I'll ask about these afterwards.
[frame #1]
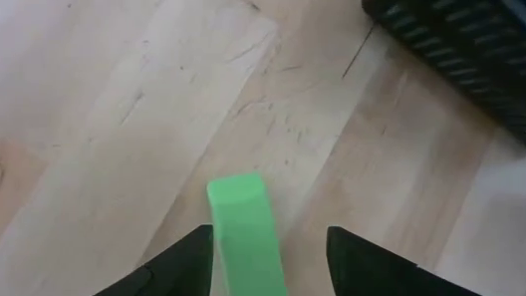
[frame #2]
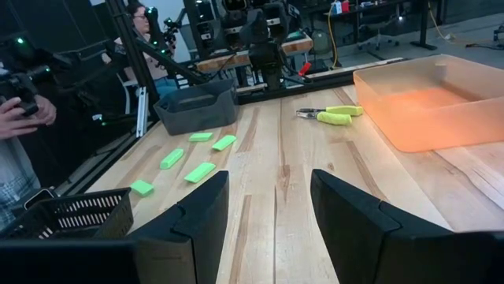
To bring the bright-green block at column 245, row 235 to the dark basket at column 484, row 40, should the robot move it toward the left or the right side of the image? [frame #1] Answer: right
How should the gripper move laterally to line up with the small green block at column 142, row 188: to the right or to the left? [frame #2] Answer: left
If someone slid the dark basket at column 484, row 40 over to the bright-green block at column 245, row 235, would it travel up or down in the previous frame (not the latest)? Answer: down
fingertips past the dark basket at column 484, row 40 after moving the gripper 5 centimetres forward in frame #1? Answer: yes
